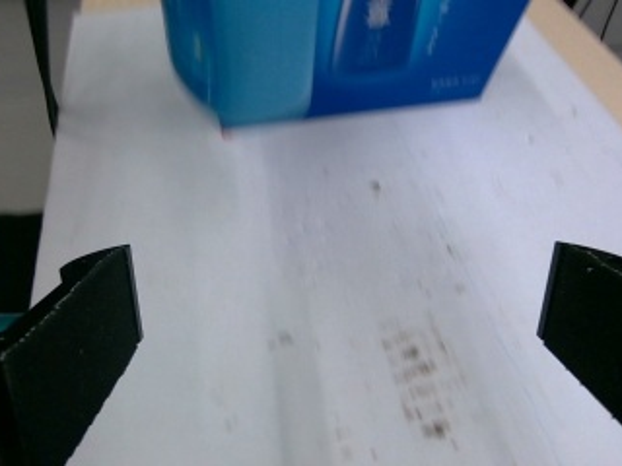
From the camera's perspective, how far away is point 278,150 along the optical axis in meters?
0.357

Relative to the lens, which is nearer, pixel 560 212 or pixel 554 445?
pixel 554 445

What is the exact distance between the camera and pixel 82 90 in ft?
1.271

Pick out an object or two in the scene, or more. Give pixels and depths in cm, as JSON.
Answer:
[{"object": "blue box", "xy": [257, 59], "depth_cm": 31.3}]

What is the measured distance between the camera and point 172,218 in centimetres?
31.5

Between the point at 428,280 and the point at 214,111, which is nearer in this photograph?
the point at 428,280

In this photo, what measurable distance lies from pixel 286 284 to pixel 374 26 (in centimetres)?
19.9

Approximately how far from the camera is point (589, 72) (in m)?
0.434

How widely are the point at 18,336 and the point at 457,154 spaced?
357 mm

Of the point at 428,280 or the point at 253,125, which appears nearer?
the point at 428,280

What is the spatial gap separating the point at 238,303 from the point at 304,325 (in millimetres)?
46

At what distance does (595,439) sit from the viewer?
0.814ft

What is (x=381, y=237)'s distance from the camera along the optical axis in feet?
1.034

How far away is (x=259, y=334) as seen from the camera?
0.270m

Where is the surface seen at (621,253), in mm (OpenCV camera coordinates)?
(227, 15, 318)

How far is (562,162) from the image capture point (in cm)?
36.5

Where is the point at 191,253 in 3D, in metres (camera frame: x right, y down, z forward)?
(-0.086, 0.015, 0.299)

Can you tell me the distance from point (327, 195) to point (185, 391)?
0.174 m
